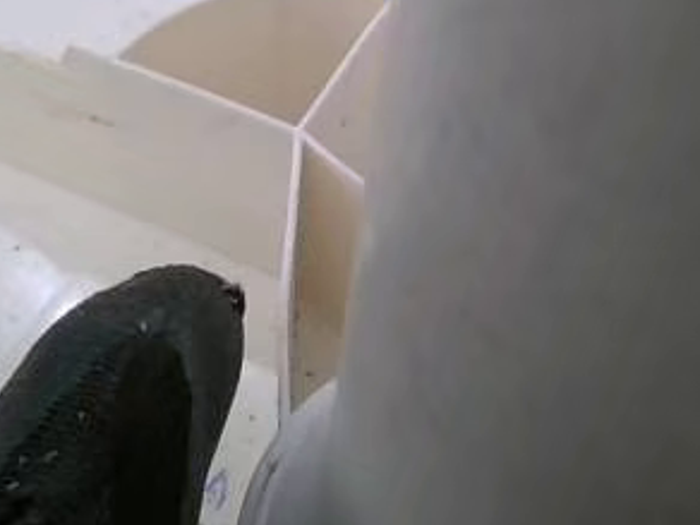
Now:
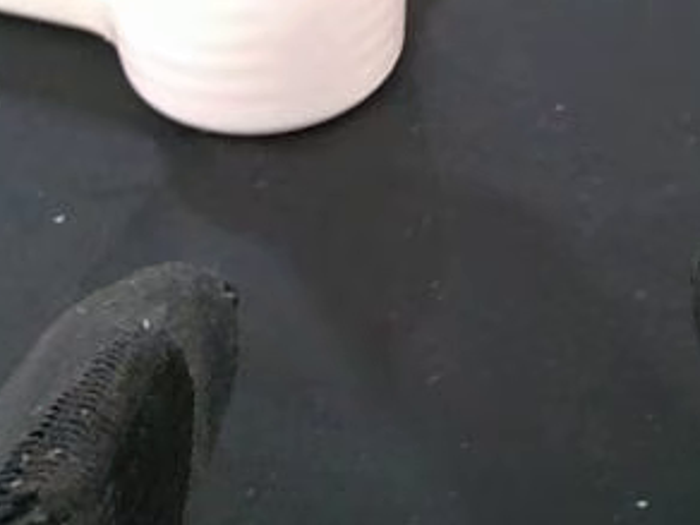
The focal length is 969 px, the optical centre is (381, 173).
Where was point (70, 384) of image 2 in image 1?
on the gripper
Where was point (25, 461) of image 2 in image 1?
on the gripper
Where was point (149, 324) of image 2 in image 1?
on the gripper
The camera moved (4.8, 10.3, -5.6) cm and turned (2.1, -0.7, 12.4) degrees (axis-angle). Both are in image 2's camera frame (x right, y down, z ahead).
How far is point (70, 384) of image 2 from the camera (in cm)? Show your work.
Same point in image 1: it moves with the camera, so can't triangulate
Depth ≈ 7.4 cm
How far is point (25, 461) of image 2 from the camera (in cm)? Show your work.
Same point in image 1: it moves with the camera, so can't triangulate
Depth ≈ 6.6 cm
